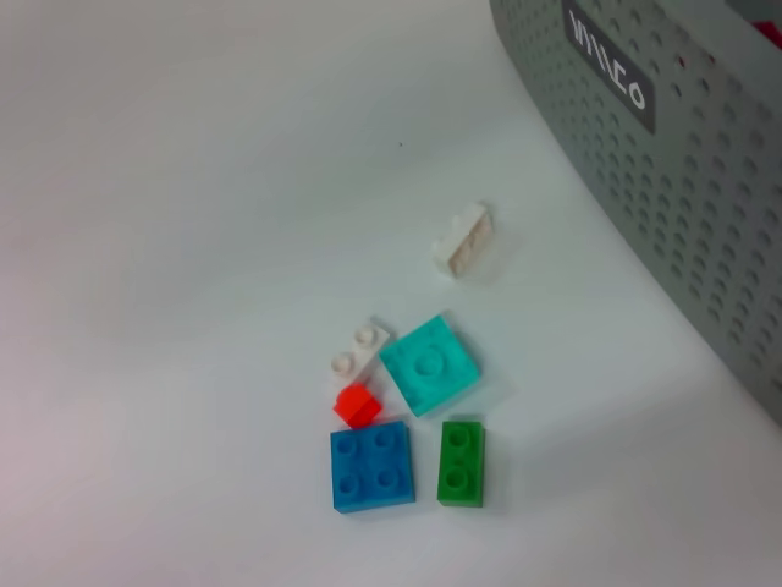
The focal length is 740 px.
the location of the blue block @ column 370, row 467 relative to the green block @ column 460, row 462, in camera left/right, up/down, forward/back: 3.5 cm to the left, 0.4 cm down and 0.9 cm forward
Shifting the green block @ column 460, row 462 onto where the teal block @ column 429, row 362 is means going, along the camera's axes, 1.1 cm to the left, 3.6 cm up and 2.4 cm forward.
